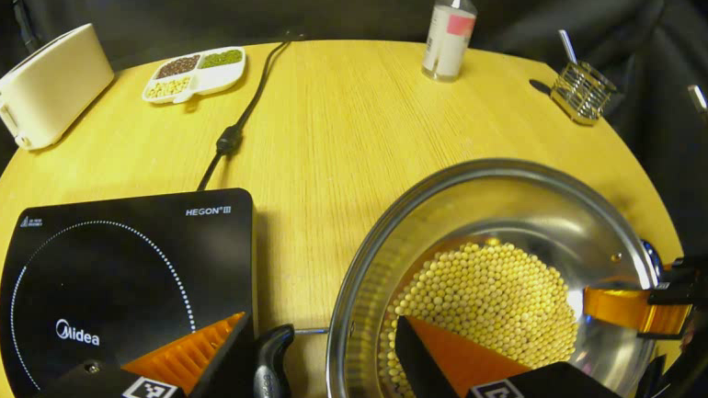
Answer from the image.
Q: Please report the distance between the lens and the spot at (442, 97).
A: The range from the camera to the spot at (442, 97) is 37.0 cm.
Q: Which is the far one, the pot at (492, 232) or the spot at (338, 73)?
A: Between the spot at (338, 73) and the pot at (492, 232), the one that lies farther from the camera is the spot at (338, 73).
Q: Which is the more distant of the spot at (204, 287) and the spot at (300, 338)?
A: Between the spot at (204, 287) and the spot at (300, 338), the one lying at greater depth is the spot at (300, 338).
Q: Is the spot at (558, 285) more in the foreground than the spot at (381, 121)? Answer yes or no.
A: Yes
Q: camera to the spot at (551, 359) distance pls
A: The depth at the spot at (551, 359) is 16.6 cm.
